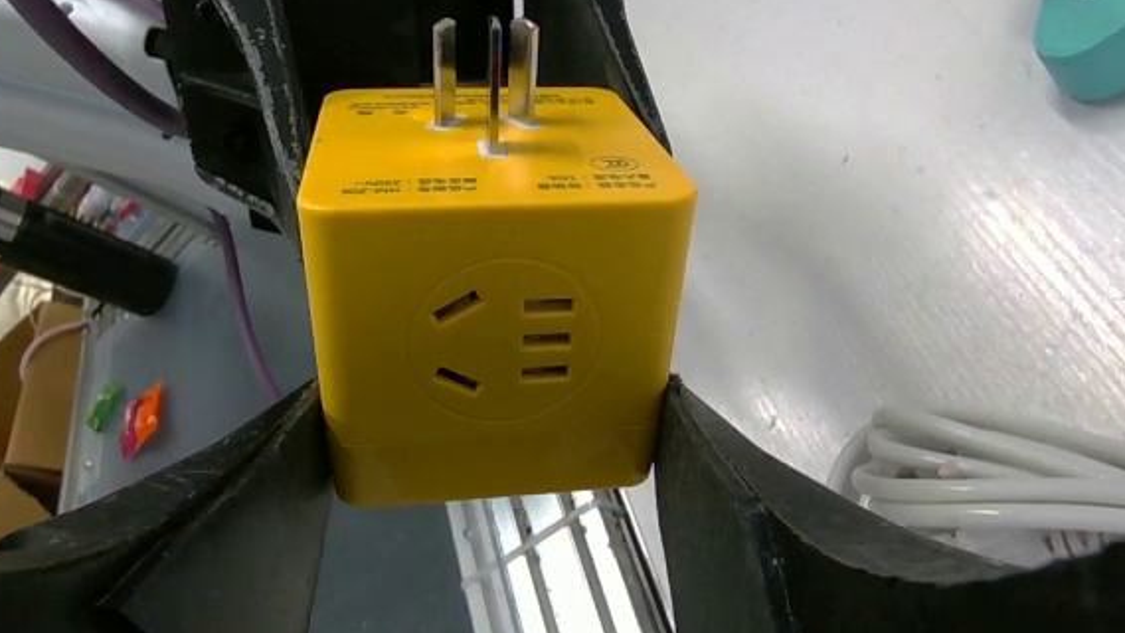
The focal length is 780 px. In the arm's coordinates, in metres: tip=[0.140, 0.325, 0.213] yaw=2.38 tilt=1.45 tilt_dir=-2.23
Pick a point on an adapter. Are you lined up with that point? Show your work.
Adapter: pixel (497, 264)
Spot straight below the gripper: (495, 397)
Offset right in the picture ≈ 0.027 m
Offset up in the picture ≈ 0.004 m
Picture right, in the arm's axes = (cos(yaw), sin(yaw)) = (cos(2.38), sin(2.38)) = (-0.724, 0.690)
Picture up, in the arm's axes = (-sin(yaw), cos(yaw)) = (-0.690, -0.724)
Move = offset right × picture right + offset up × picture up = 0.027 × (-0.724, 0.690) + 0.004 × (-0.690, -0.724) = (-0.022, 0.016) m
Target = tip + move = (0.140, 0.325) + (-0.022, 0.016) = (0.118, 0.341) m
Distance to move = √((-0.022)² + 0.016²) = 0.027 m
Lined up (within 0.02 m)? 0.027 ≥ 0.02, so no
